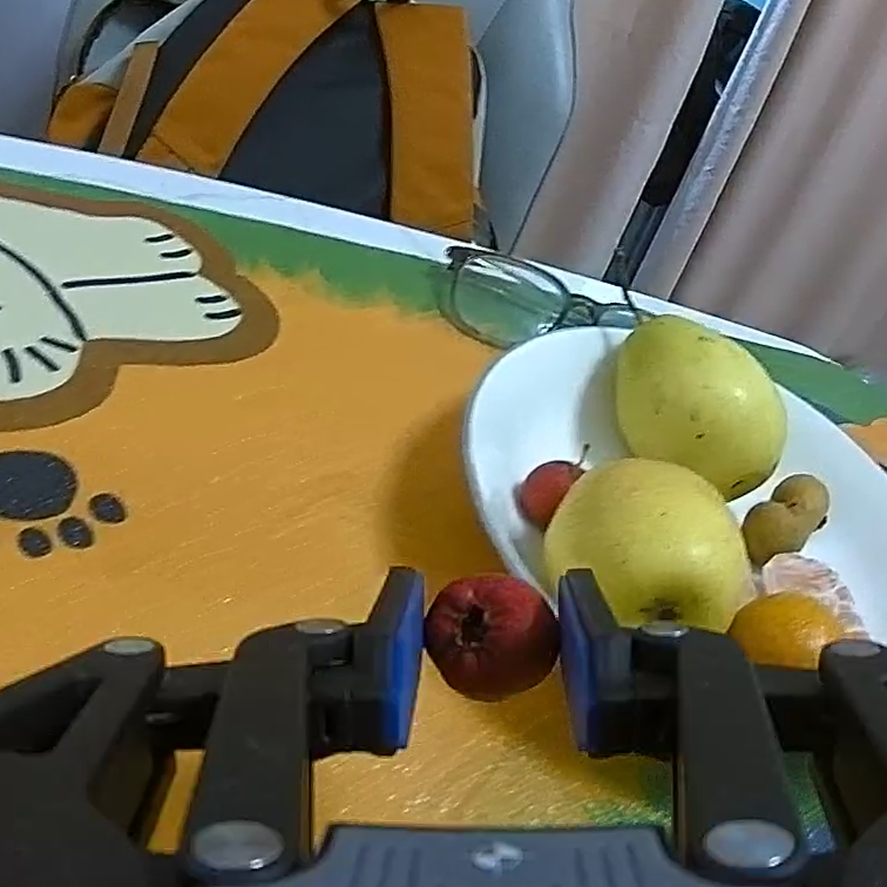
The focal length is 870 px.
For a grab at the centre of this view, which way should the robot correct to get the backpack located at <270, 79>, right or left? Return JSON. Answer: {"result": "left"}
Suppose you trimmed away the right half of the picture. Would most of the backpack located at <270, 79> remain? Return JSON. Answer: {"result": "yes"}
